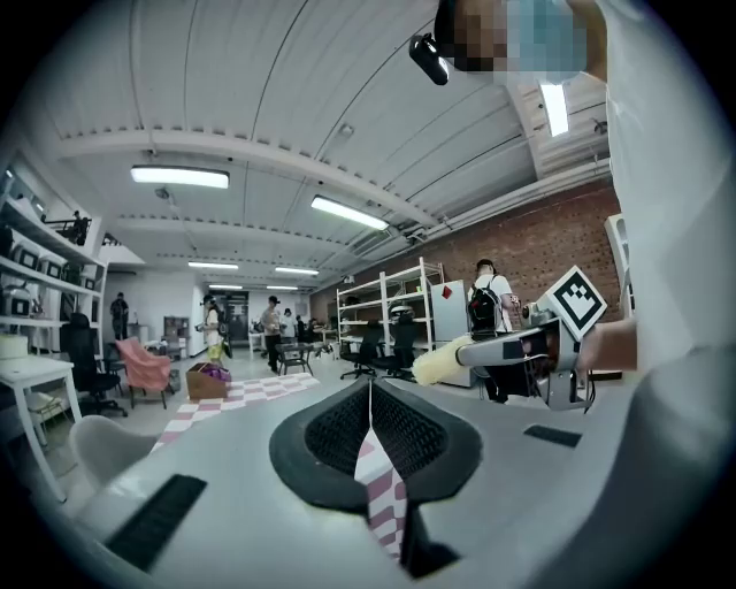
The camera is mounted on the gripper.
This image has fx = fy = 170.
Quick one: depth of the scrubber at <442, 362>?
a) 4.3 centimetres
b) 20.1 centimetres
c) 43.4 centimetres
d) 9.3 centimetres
b
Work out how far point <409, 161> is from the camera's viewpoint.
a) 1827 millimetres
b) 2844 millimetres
a
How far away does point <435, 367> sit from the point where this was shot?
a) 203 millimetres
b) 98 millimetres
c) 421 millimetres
a
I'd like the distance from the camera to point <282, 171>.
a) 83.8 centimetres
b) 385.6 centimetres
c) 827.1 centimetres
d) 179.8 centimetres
d
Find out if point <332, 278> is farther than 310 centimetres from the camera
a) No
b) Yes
b
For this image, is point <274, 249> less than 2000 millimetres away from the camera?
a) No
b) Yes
a
